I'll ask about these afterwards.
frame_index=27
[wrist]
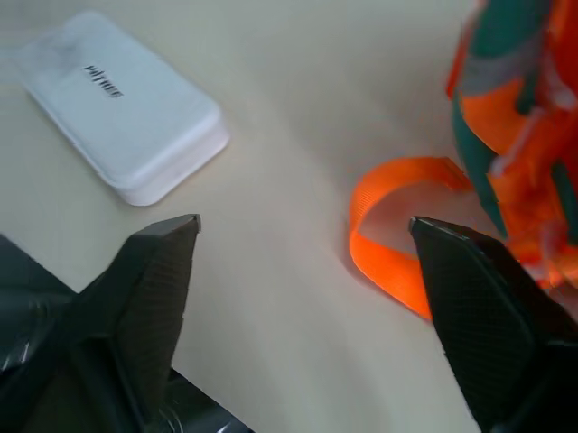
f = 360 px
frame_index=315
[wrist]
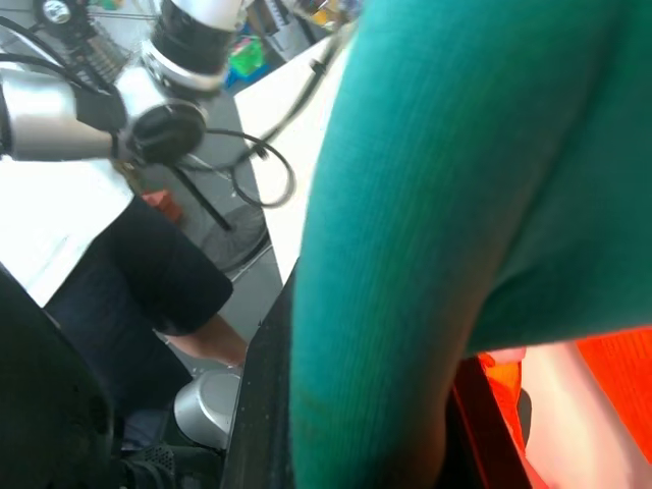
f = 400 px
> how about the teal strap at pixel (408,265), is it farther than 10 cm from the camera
no
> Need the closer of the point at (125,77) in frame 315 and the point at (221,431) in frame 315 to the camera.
the point at (125,77) in frame 315
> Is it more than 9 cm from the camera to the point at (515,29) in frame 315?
no
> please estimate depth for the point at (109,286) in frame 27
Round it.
about 6 cm
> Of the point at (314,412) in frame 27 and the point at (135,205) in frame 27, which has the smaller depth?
the point at (314,412) in frame 27
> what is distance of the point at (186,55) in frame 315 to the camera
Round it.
about 29 cm
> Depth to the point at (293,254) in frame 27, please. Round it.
about 19 cm
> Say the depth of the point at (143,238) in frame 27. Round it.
about 7 cm
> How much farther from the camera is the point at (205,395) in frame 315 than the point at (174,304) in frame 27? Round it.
34 cm
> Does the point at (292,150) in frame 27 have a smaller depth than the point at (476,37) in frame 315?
no
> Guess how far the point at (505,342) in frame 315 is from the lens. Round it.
about 7 cm
